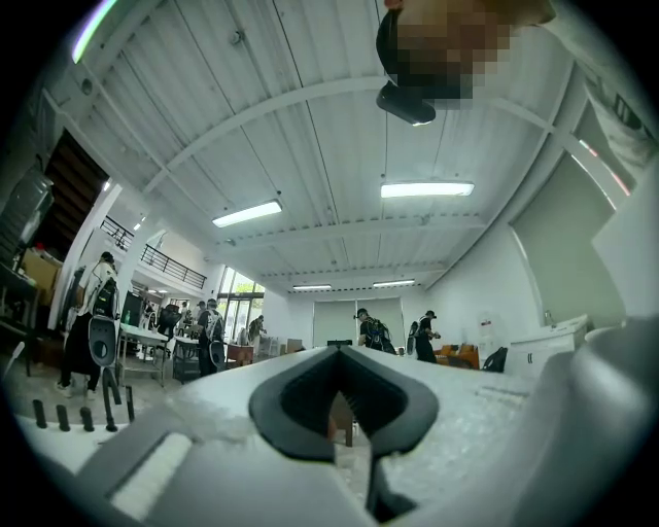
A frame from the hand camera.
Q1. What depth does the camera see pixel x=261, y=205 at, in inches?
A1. Estimated at 68.0 inches.

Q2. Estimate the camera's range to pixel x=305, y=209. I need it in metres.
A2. Estimated at 2.227 metres.

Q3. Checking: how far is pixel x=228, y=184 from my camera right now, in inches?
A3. Close to 67.1 inches.

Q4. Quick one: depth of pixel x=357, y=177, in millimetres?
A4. Around 1737 millimetres.

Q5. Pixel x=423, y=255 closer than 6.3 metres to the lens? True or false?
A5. true

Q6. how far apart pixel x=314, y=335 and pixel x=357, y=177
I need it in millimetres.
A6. About 5241 millimetres.

